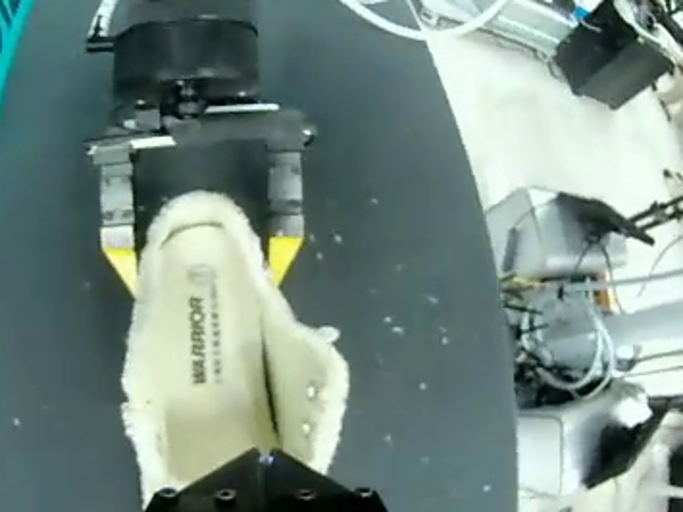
Out of the spot at pixel 580,462 and the spot at pixel 241,197, which one is the farther away? Format: JSON
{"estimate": "spot at pixel 580,462"}
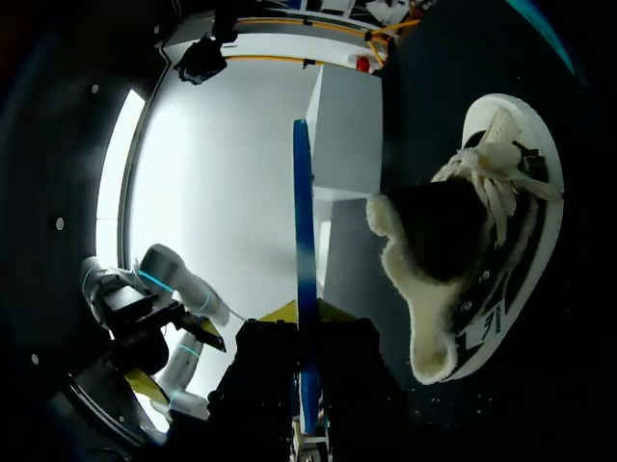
Out of the spot at pixel 236,215 and the spot at pixel 324,183, which one is the farther away? Format: JSON
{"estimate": "spot at pixel 236,215"}
